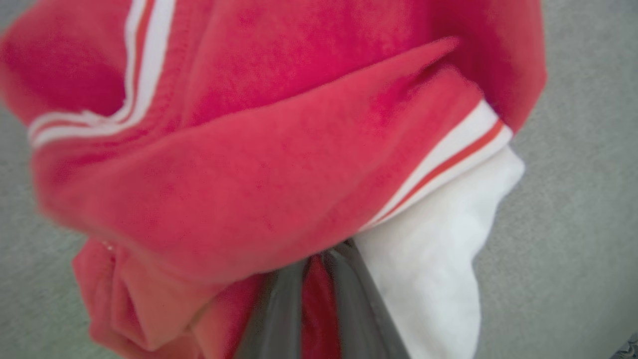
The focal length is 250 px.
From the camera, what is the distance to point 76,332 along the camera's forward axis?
0.083m

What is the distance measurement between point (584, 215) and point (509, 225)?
51mm

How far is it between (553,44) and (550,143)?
50 millimetres

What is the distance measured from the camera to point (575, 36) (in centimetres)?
11.9

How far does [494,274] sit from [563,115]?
0.285 feet

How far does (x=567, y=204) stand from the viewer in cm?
11.9

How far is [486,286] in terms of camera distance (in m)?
0.111

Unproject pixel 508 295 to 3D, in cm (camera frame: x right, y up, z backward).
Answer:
(9.3, -6.0, -11.4)

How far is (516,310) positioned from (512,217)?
48 mm

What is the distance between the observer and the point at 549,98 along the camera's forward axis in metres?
0.115

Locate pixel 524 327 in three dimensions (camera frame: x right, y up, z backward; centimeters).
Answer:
(10.5, -7.9, -11.8)

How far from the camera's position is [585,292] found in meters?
0.125

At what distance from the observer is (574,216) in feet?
0.395

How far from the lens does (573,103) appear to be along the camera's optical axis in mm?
118

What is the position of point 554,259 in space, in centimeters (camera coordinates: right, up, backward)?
(12.1, -4.5, -11.9)

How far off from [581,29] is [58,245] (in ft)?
0.852

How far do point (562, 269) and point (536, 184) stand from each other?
0.050 m

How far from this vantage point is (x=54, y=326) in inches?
3.25
